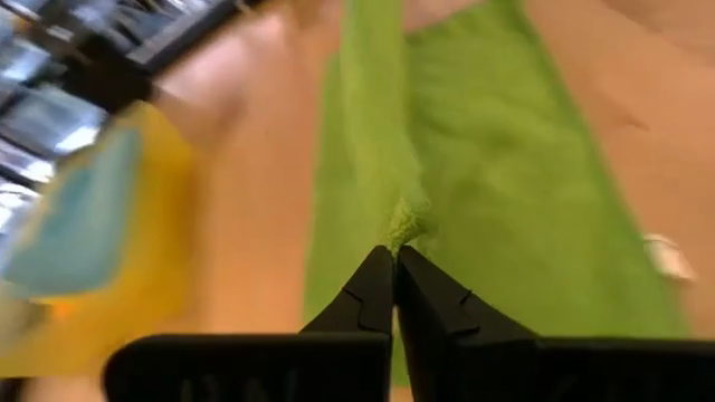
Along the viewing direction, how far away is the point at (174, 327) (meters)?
approx. 0.31 meters

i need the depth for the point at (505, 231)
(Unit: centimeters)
approx. 21 centimeters

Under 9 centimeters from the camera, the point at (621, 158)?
no

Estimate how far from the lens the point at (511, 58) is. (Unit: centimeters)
approx. 28 centimeters

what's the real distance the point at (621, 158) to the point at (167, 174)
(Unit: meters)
approx. 0.41 meters

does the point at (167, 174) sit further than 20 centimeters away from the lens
yes

